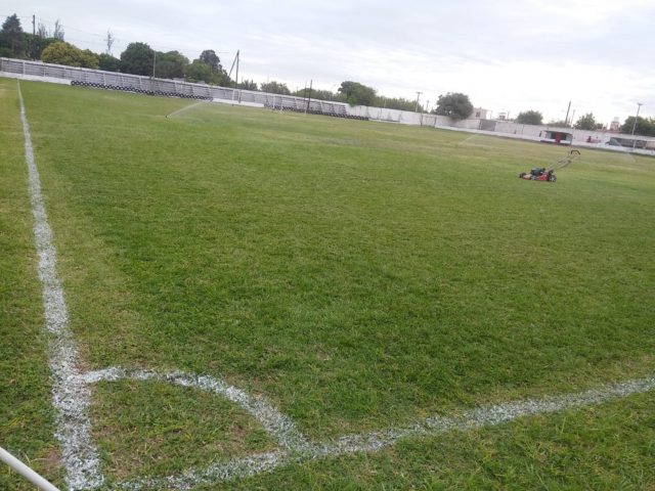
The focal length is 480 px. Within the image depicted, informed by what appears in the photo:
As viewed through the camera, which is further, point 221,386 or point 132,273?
point 132,273

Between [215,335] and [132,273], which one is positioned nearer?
[215,335]

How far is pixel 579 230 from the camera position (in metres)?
7.83

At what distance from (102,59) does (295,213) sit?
76.3 m

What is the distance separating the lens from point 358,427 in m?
2.54

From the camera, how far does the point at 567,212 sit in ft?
30.8

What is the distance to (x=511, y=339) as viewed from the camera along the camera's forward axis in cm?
369

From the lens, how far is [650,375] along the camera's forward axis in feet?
11.2

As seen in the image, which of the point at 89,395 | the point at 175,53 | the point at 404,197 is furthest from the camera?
the point at 175,53

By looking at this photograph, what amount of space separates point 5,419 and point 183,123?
18104 millimetres

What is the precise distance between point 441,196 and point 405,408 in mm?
7174

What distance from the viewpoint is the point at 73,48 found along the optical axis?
210ft

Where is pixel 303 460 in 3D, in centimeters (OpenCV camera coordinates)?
(-11, 103, 227)

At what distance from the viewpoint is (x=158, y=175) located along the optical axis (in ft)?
26.5

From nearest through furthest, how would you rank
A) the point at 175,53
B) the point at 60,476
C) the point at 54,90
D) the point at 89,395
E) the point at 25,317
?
1. the point at 60,476
2. the point at 89,395
3. the point at 25,317
4. the point at 54,90
5. the point at 175,53

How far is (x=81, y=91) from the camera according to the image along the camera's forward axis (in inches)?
1361

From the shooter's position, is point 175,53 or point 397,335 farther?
point 175,53

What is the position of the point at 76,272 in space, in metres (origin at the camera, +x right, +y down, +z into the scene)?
(-2.14, 0.23, 4.05)

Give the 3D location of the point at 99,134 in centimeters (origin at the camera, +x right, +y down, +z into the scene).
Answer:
(-578, -282, 1209)

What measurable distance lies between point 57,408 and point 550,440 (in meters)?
2.62

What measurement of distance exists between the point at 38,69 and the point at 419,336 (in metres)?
54.8

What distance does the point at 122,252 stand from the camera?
4547 millimetres

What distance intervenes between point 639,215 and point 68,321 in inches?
429
